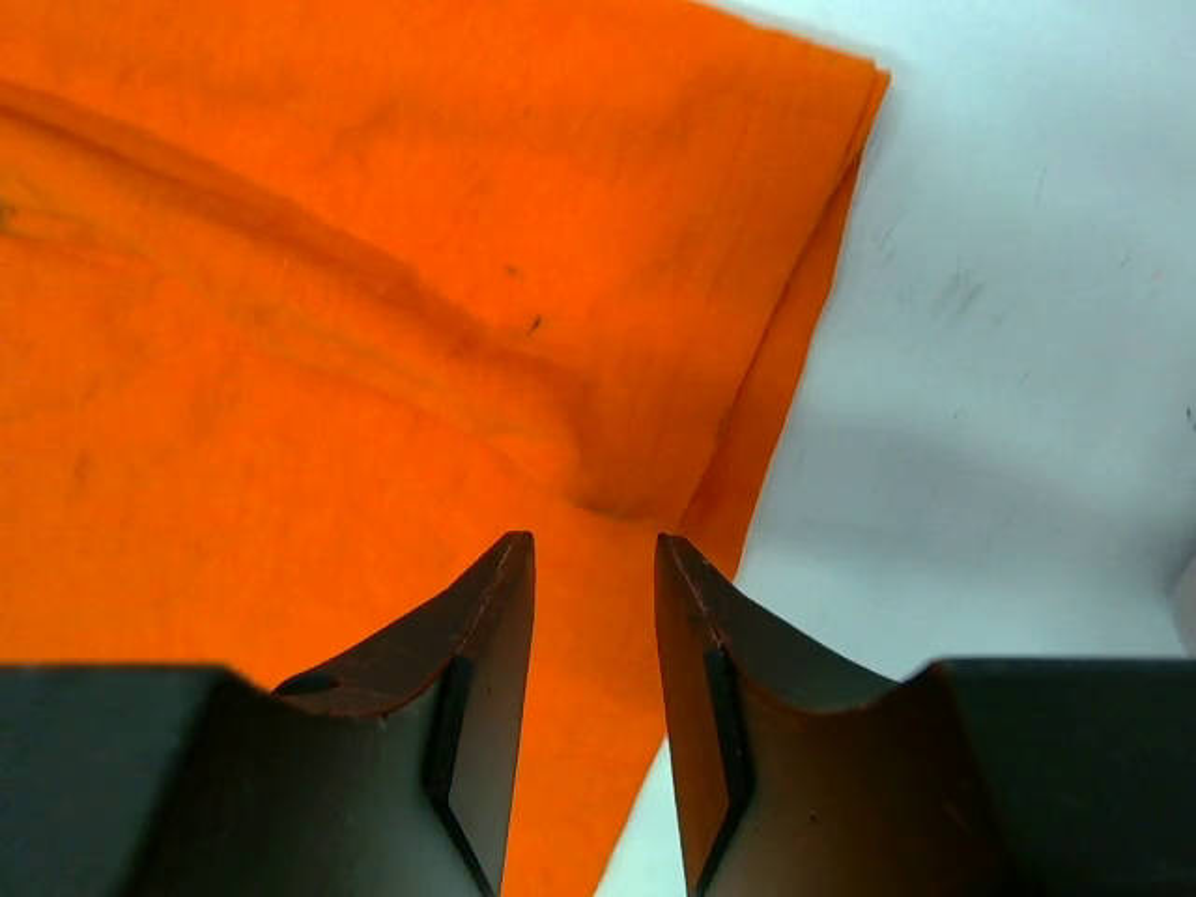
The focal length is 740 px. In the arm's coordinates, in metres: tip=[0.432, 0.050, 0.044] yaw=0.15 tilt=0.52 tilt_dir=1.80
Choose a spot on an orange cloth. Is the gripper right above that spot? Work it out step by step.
Orange cloth: at (380, 284)
Going straight down, the gripper lands at: (601, 476)
Gap right in the image ≈ -0.052 m
Gap up in the image ≈ 0.048 m
Image right, in the arm's axes = (cos(yaw), sin(yaw)) = (cos(0.15), sin(0.15)) = (0.989, 0.149)
Image up, in the arm's axes = (-sin(yaw), cos(yaw)) = (-0.149, 0.989)
Move = gap right × image right + gap up × image up = -0.052 × (0.989, 0.149) + 0.048 × (-0.149, 0.989) = (-0.059, 0.040) m
Target = tip + move = (0.432, 0.050) + (-0.059, 0.040) = (0.373, 0.090) m
Distance to move = √((-0.059)² + 0.040²) = 0.071 m
Lined up (within 0.02 m)? 0.071 ≥ 0.02, so no
